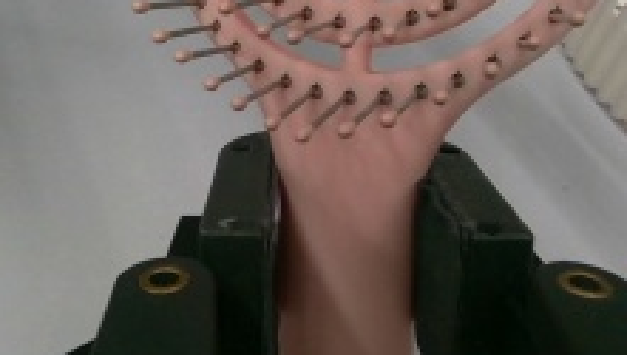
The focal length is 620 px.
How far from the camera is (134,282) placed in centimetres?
6.9

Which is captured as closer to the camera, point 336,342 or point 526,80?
point 336,342

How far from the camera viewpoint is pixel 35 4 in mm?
216

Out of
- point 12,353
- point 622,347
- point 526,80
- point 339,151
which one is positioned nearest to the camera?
point 622,347

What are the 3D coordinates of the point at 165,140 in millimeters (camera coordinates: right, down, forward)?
(-46, -12, 189)

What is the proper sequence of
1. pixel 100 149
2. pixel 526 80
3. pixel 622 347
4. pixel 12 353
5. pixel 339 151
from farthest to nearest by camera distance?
pixel 526 80 → pixel 100 149 → pixel 12 353 → pixel 339 151 → pixel 622 347

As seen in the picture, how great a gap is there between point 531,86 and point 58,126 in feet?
0.527

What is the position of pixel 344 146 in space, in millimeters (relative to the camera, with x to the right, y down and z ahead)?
(4, -4, 82)

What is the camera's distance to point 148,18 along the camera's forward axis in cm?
21.8

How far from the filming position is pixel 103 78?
0.657 feet

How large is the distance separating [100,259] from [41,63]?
78mm

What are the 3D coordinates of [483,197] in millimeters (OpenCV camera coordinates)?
(22, 2, 82)

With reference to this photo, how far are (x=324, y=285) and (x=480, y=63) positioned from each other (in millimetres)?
36

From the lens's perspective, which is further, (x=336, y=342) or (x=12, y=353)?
(x=12, y=353)

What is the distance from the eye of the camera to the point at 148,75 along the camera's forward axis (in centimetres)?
20.4

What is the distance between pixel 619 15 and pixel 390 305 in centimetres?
15.3

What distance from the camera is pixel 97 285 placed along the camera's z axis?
16.2cm

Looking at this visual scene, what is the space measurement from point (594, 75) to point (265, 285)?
0.179 meters

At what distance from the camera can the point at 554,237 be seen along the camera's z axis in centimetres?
18.6

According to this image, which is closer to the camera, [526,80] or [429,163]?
[429,163]

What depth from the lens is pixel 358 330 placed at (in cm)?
8.6

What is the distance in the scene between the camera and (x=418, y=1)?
81 mm

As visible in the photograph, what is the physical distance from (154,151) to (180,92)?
2.5 centimetres
